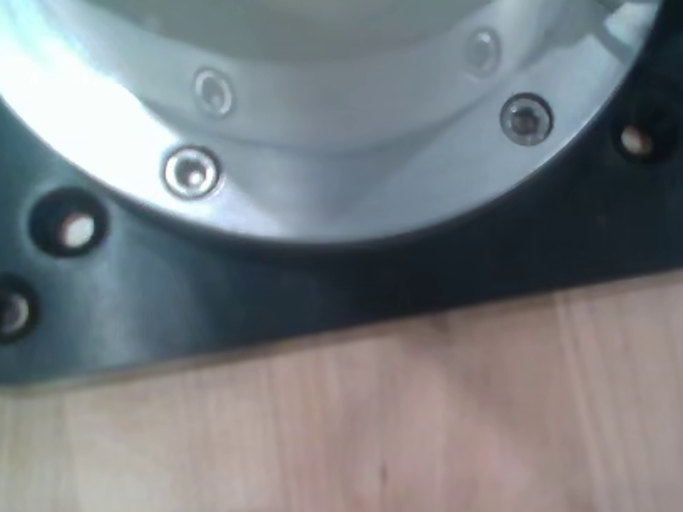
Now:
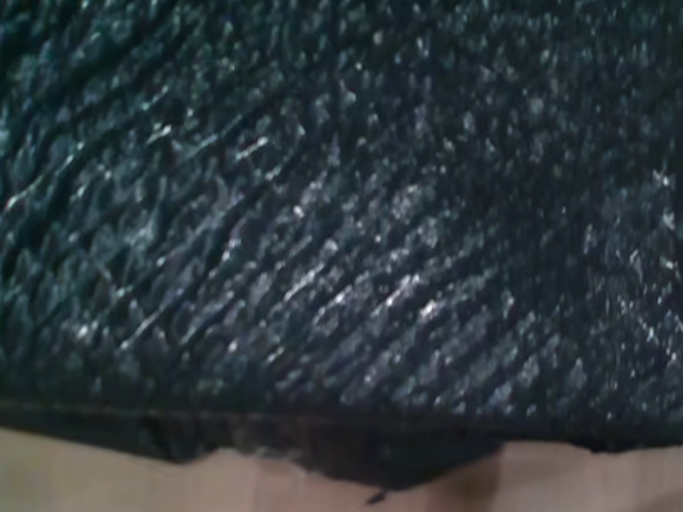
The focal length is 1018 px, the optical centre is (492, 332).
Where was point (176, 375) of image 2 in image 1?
out of view
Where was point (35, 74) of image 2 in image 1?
out of view
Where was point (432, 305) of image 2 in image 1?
out of view
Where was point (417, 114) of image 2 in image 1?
out of view
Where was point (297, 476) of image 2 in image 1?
out of view
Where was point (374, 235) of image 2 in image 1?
out of view
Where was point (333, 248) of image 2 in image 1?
out of view
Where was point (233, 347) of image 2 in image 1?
out of view
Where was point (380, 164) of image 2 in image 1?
out of view
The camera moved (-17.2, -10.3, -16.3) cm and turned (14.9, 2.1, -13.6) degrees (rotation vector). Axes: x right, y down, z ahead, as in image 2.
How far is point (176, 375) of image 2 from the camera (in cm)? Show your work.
In image 1: out of view, so can't triangulate
Depth ≈ 23.9 cm
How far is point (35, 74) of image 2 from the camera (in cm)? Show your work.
In image 1: out of view, so can't triangulate
Depth ≈ 25.7 cm
